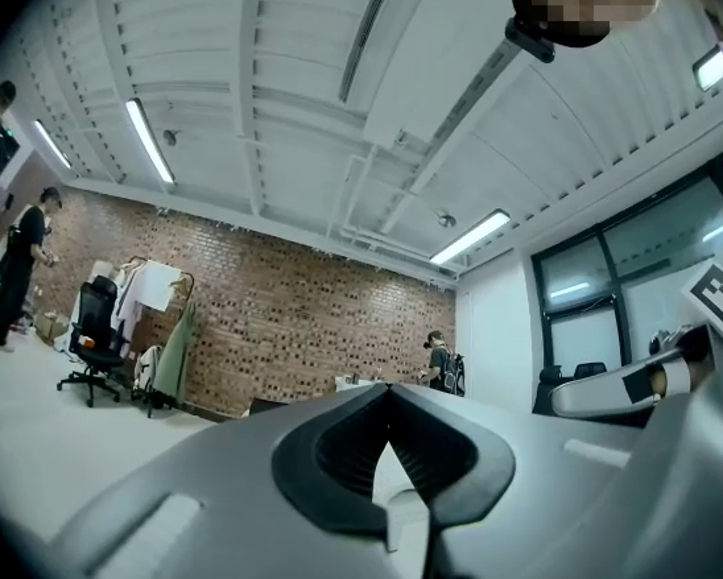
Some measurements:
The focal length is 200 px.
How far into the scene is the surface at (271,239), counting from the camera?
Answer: 2.59 meters
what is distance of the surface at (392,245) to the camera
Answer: 2.65 meters
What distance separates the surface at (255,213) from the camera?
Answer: 2.53 meters
